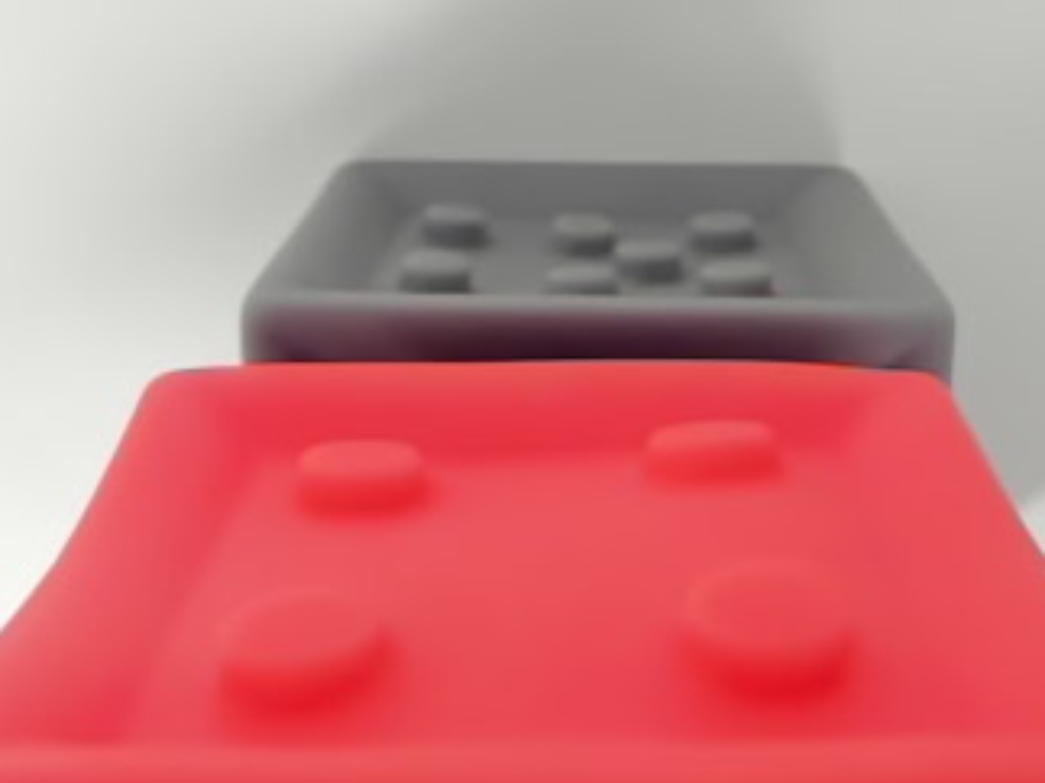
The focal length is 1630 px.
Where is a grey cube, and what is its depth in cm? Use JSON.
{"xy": [422, 260], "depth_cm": 13.4}
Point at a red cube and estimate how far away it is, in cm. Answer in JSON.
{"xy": [516, 745], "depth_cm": 6.7}
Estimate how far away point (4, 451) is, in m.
0.183
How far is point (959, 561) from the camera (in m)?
0.083
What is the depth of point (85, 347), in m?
0.179
